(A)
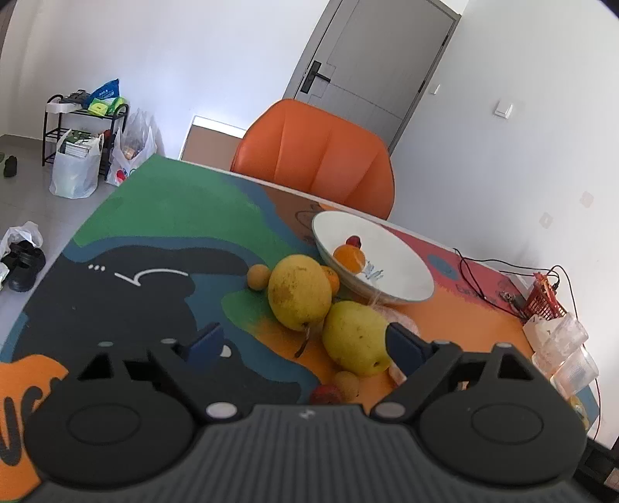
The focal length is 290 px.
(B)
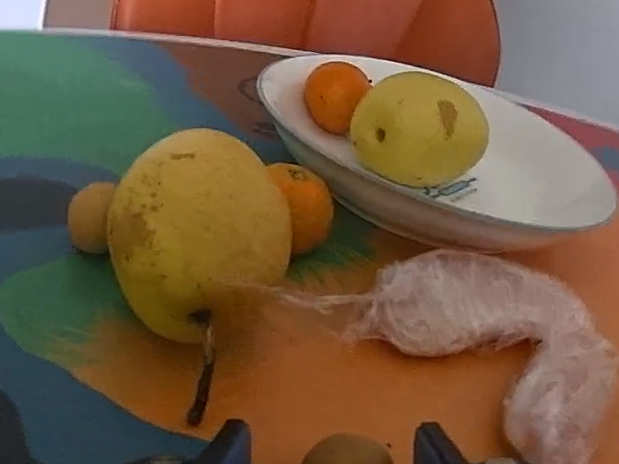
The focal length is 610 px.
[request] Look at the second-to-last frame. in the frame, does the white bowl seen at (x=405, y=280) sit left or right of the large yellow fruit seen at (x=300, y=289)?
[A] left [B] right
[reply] B
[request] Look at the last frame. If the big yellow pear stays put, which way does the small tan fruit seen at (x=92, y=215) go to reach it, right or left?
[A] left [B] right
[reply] B
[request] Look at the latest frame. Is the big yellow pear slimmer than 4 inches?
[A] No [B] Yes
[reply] B
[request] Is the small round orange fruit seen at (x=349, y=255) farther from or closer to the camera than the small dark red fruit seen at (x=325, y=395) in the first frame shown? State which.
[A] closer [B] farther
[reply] B
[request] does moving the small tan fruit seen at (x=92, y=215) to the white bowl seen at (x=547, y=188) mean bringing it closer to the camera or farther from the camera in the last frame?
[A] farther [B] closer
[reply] A
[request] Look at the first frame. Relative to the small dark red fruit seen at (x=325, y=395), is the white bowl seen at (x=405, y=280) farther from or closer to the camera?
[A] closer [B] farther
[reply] B
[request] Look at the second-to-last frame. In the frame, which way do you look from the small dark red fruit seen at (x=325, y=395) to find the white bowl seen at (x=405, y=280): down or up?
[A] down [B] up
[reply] B
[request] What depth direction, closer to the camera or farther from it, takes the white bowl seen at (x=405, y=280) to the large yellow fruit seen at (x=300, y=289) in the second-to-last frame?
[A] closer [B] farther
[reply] A
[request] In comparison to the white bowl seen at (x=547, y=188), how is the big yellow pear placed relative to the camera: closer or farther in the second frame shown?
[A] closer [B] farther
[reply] A
